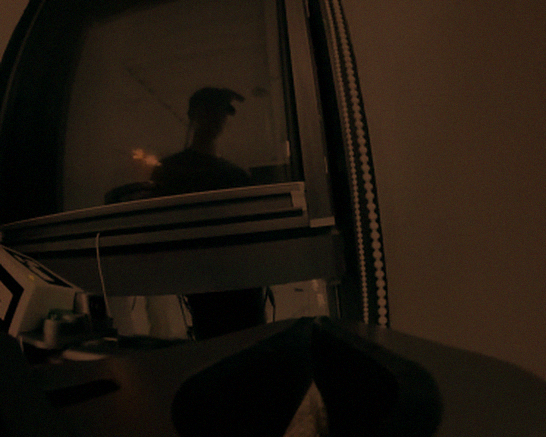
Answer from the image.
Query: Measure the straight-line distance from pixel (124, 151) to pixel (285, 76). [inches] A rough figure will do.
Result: 11 inches
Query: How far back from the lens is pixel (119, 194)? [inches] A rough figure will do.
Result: 13 inches
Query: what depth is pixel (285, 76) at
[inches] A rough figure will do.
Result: 12 inches
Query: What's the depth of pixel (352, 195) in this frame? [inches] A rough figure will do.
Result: 10 inches
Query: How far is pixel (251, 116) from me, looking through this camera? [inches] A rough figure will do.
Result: 12 inches
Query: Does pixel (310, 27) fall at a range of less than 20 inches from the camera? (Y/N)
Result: Y
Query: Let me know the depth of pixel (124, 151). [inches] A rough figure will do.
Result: 13 inches
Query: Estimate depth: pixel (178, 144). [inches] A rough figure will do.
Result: 12 inches
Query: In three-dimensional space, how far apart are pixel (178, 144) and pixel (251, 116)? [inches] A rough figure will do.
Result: 5 inches
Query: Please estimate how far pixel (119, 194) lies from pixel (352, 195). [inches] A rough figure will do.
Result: 13 inches
